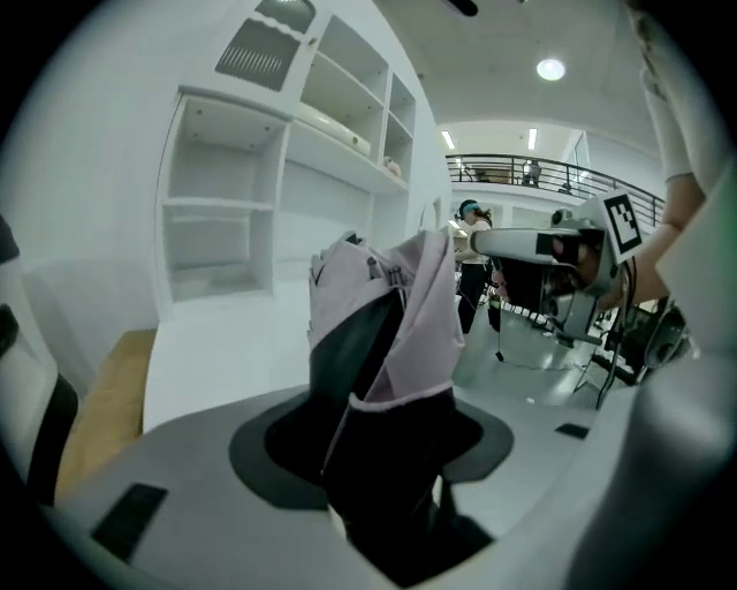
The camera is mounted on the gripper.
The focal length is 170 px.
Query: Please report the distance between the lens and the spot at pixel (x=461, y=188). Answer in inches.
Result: 143.1in
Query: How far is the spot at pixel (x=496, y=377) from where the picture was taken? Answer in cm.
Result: 137.7cm
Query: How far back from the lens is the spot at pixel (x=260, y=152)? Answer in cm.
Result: 42.0cm
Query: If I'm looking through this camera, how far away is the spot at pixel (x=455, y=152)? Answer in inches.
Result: 131.4in
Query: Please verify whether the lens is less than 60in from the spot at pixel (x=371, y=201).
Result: yes
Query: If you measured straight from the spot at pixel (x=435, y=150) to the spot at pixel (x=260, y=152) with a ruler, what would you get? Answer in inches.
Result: 74.3in
